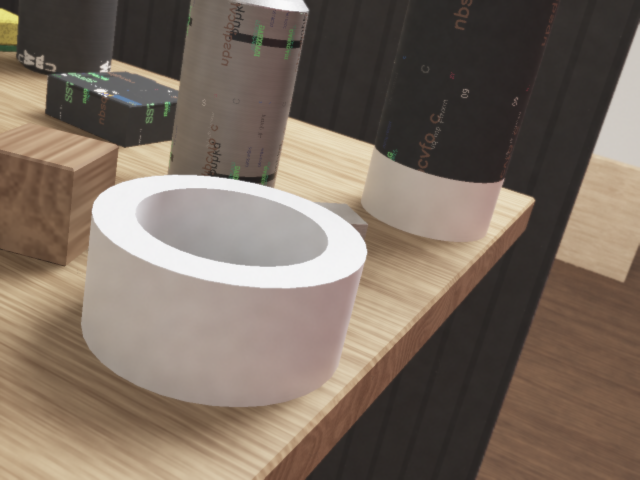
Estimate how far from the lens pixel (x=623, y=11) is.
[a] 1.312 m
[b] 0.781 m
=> [b]
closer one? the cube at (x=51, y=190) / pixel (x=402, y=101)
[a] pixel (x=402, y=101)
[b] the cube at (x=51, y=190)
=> [b]
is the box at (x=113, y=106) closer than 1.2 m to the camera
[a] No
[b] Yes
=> [b]
